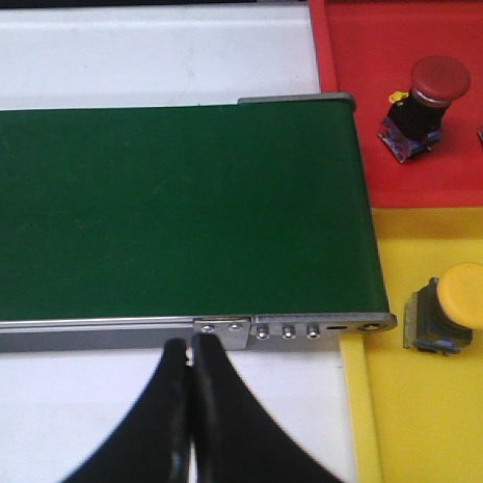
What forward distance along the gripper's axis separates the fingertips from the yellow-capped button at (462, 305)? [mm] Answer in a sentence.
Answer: The axial distance from the jaws to the yellow-capped button at (462, 305) is 148 mm.
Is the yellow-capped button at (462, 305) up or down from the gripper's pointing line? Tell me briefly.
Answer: Move the gripper down.
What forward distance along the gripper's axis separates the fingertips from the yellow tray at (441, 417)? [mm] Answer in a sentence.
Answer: The axial distance from the jaws to the yellow tray at (441, 417) is 166 mm.
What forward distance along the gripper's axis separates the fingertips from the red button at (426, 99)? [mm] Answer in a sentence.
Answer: The axial distance from the jaws to the red button at (426, 99) is 258 mm.
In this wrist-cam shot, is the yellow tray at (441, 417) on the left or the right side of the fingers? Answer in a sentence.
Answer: The lateral correction needed for the yellow tray at (441, 417) is to the right.
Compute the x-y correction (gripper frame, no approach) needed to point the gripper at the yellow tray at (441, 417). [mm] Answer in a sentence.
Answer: It's 154 mm to the right and 147 mm down in the gripper's frame.
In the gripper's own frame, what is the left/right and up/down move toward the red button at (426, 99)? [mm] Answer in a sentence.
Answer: Move the gripper 154 mm to the right and 36 mm up.
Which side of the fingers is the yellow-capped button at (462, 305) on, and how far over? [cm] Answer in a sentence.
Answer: The TCP must translate sideways to align with the yellow-capped button at (462, 305), by 14.2 cm to the right.
